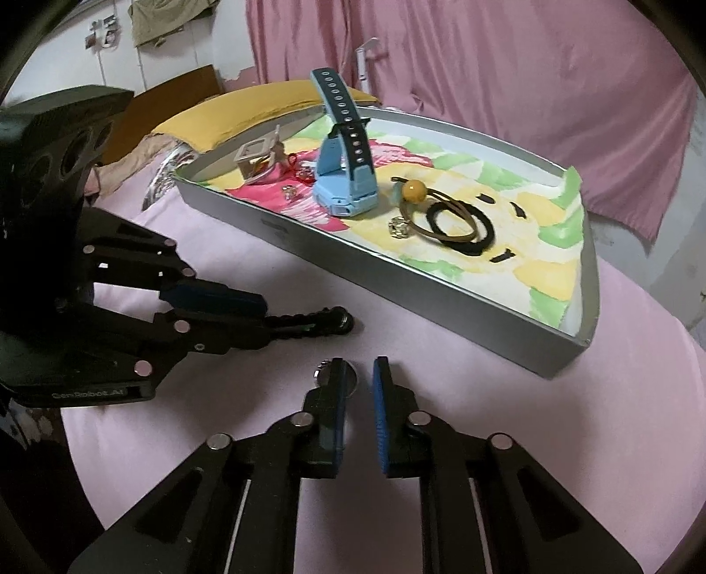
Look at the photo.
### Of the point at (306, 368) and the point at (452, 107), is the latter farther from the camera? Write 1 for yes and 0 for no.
1

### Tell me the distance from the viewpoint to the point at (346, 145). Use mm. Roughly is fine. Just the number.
150

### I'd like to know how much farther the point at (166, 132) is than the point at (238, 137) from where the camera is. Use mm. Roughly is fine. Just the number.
235

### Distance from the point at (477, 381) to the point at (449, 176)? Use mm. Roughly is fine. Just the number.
196

